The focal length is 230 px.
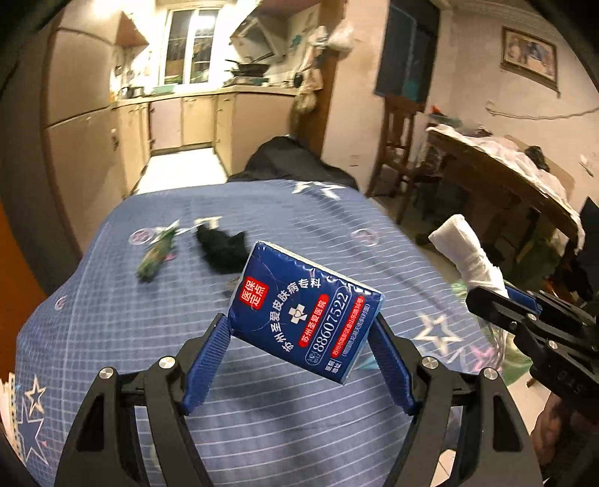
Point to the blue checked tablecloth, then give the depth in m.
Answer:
[112,318], 0.193 m

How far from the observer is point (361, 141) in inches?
61.32

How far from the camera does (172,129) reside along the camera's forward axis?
2.303m

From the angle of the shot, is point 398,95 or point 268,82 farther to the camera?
point 268,82

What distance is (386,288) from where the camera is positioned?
0.296 meters

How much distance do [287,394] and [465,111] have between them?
247.0 centimetres

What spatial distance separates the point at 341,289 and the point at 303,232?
0.271 m

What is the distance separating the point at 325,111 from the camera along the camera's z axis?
130.5 centimetres

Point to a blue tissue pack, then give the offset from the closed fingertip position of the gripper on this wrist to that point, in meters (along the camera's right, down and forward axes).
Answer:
(305, 309), offset (0.004, -0.010, -0.026)

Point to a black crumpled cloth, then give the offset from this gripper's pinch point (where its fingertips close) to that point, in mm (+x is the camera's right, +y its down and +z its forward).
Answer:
(221, 245), offset (-96, -47, 147)

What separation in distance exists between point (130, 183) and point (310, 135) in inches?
56.73

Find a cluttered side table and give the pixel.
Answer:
[505,176]

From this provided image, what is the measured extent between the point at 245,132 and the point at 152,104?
5.964ft

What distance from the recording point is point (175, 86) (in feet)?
7.360

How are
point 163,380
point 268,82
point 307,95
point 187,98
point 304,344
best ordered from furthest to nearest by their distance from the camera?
point 187,98 → point 268,82 → point 307,95 → point 304,344 → point 163,380

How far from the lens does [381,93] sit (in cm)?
133.9

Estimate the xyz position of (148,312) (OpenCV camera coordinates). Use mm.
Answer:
(-168, 64, 213)

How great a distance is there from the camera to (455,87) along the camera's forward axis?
1.376 metres

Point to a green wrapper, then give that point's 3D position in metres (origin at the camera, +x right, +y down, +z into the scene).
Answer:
(155, 255), at (-0.185, 0.000, 0.258)

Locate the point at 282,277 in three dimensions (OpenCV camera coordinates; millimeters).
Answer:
(-7, 10, 108)

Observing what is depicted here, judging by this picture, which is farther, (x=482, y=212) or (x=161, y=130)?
(x=161, y=130)

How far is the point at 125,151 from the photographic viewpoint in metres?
1.218
